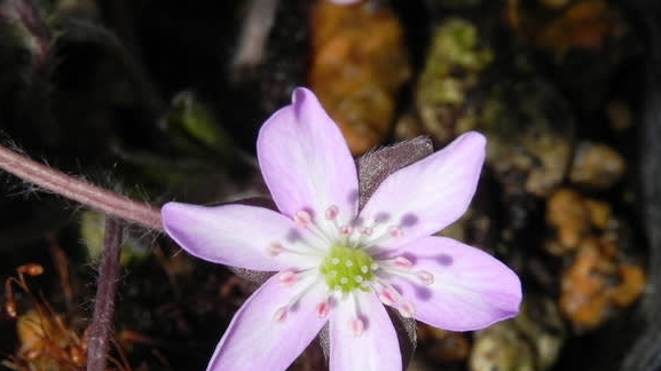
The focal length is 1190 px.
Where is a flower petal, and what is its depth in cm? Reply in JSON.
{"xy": [364, 369], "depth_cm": 7.8}
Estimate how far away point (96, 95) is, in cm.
10.8
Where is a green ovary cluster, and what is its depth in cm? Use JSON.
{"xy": [347, 268], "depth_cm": 8.2}
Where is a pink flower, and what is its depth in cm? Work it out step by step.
Position in the image: (344, 263)
Edges: (186, 250), (502, 263)
Span in the image = √((502 - 186)² + (263 - 250)²) = 316 px
Real span ≈ 2.1 cm
Depth = focal length · real span / span in the image = 1190 · 2.1 / 316 = 7.9 cm
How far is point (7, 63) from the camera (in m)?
0.099
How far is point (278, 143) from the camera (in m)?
0.075
